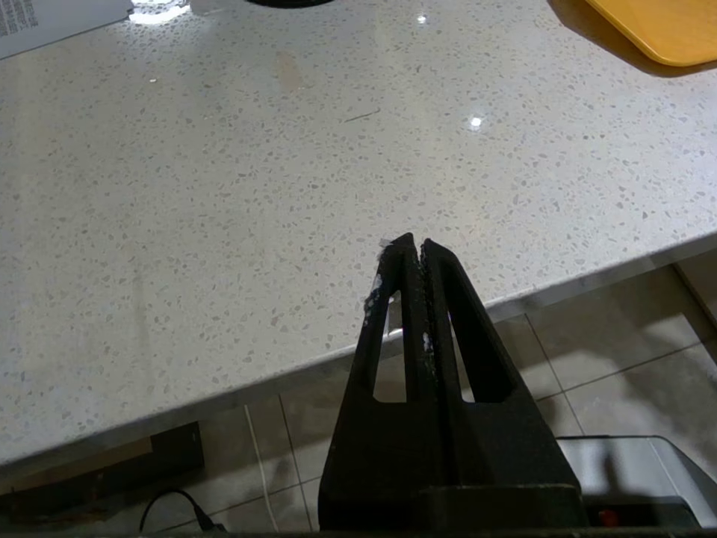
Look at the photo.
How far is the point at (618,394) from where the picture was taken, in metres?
1.023 metres
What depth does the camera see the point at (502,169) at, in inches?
12.0 inches
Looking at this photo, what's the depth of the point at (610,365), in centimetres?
105.3 centimetres
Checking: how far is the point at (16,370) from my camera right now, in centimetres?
25.8 centimetres
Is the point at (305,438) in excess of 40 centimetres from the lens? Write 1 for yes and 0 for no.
1
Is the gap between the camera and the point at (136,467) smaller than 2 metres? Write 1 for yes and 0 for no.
1
